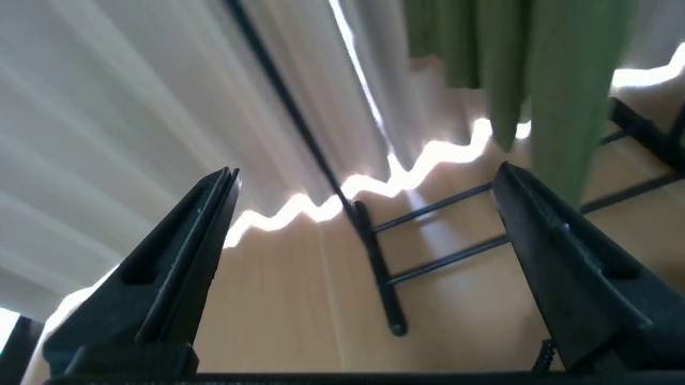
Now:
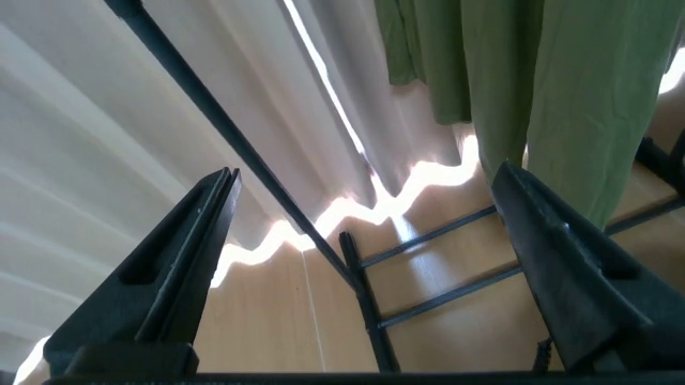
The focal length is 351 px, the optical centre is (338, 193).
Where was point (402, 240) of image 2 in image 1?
[413, 208]
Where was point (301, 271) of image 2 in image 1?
[316, 239]
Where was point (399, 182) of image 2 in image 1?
[412, 157]
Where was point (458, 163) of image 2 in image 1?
[467, 142]
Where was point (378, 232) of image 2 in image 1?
[390, 202]
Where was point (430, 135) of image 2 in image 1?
[443, 112]
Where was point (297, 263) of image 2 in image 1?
[312, 232]
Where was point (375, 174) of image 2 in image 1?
[390, 149]
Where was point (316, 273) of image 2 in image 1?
[330, 241]
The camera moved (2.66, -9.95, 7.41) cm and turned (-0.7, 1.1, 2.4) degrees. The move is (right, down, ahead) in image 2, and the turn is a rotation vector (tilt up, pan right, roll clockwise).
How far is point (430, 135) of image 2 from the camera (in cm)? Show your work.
Match in image 1: (443, 112)
Lens distortion: small
Without the rotation = (443, 112) rotated by (0.7, -1.1, -2.4) degrees = (432, 104)
Disparity in y = 104 - 135 = -31 px
Pixels from centre = 104 - 193 = -89 px
Depth = (focal length × move down - pixels from centre × move ahead) / disparity = (351 × (-9.95) - (-89) × 7.41) / (-31) = (-3492.45 - (-659.49)) / (-31) = -2832.96 / (-31) = 91.4 cm
